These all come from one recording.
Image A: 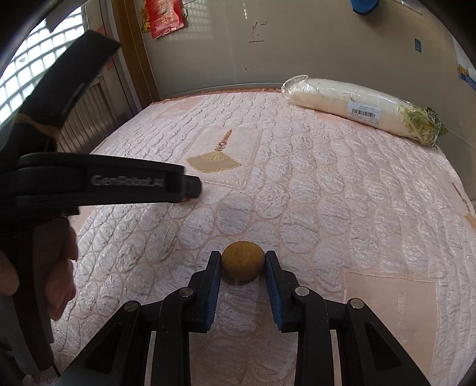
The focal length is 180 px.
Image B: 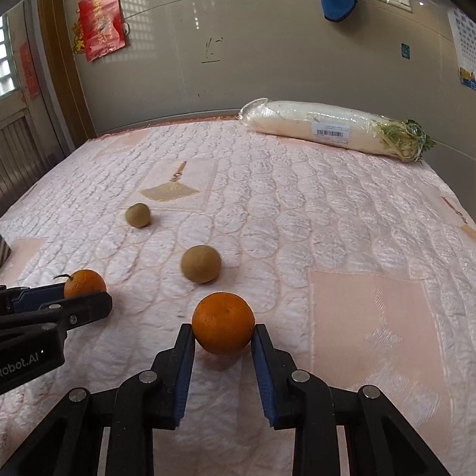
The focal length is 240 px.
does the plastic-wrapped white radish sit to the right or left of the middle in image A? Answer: right
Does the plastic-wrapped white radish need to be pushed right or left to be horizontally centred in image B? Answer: left
